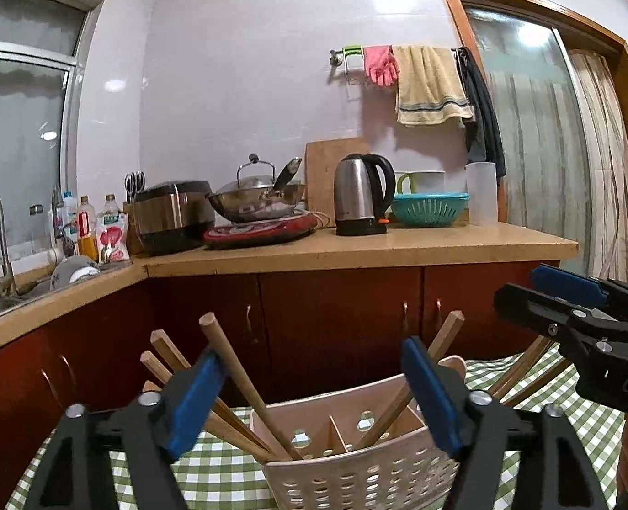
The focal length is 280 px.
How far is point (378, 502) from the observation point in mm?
159

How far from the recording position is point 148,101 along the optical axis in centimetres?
121.7

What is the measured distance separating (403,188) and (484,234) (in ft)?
1.060

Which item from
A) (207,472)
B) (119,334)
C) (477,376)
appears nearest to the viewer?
(207,472)

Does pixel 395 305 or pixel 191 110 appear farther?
pixel 191 110

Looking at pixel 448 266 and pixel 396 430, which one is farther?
pixel 448 266

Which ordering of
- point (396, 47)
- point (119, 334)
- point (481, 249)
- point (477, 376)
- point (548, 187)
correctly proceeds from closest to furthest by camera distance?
point (477, 376) → point (481, 249) → point (119, 334) → point (396, 47) → point (548, 187)

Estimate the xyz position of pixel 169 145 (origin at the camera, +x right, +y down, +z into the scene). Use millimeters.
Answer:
(-738, -571, 1233)

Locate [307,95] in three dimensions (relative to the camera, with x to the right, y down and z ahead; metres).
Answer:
(-0.027, -0.678, 1.061)

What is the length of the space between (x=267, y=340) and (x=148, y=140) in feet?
4.254

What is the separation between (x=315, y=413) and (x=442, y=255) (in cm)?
43.6

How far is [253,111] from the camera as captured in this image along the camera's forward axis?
1.120 m

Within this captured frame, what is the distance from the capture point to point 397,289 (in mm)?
572

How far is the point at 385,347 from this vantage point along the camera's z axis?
23.74 inches

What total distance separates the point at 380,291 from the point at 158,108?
4.783 feet

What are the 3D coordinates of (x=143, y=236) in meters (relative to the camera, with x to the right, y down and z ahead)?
(-0.555, -0.068, 0.801)

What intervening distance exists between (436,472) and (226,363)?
0.695 ft

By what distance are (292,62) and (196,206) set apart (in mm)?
772

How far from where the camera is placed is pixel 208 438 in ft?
1.010

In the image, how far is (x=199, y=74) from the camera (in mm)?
1131

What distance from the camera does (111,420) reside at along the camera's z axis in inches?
2.31

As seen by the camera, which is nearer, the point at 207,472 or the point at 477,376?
the point at 207,472

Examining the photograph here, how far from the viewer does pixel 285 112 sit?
109.3 centimetres
